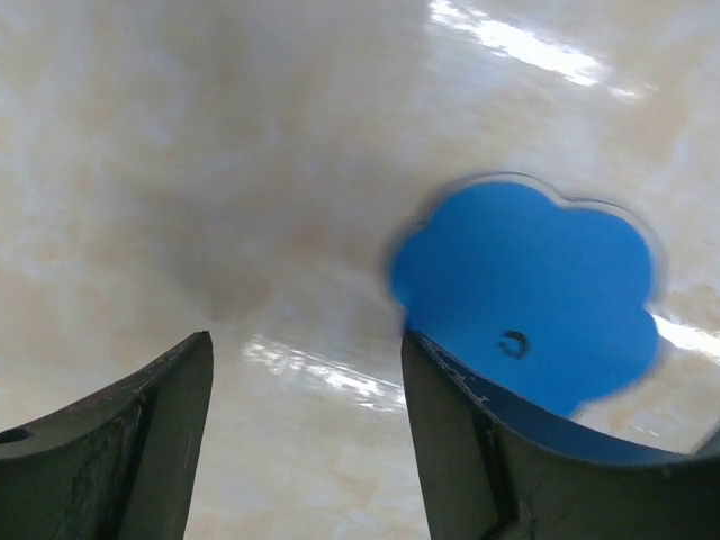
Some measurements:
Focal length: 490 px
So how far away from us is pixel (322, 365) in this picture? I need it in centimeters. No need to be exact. It's 16 centimeters away.
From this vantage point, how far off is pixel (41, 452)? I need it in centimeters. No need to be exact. Its depth is about 6 centimeters.
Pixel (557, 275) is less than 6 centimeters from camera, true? No
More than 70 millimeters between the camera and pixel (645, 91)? Yes
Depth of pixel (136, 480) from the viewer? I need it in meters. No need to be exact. It's about 0.08 meters away.
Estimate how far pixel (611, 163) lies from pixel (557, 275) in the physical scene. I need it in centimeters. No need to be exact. Around 3 centimeters, point to point.
